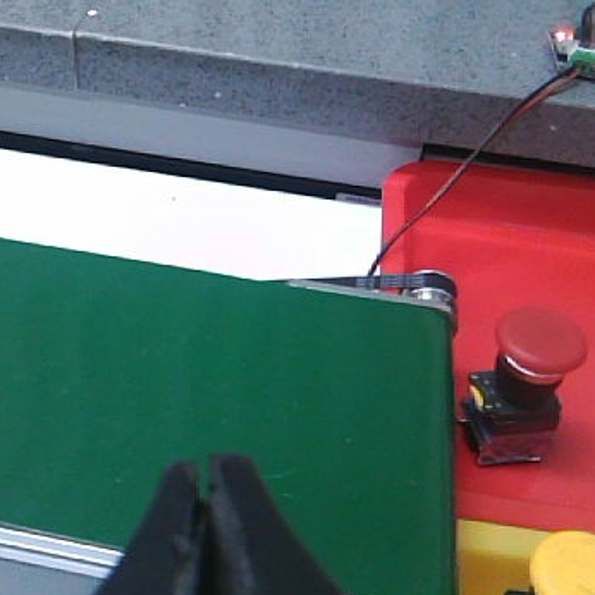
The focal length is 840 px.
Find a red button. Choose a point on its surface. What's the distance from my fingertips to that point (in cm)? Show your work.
Where the fingertips would meet: at (221, 527), depth ≈ 11.7 cm
Red button: at (542, 341), depth ≈ 36.8 cm
Forward = object depth − fingertip depth = 36.8 − 11.7 = 25.1 cm
Right of the fingertips ≈ 14.5 cm
Down from the fingertips ≈ -1.2 cm
Distance = √(forward² + right² + down²) = √(25.1² + 14.5² + (-1.2)²) = 29.0 cm
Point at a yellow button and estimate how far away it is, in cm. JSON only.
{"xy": [588, 588], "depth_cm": 28.5}
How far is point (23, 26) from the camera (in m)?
0.514
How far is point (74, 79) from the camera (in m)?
0.531
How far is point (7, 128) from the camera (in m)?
0.587
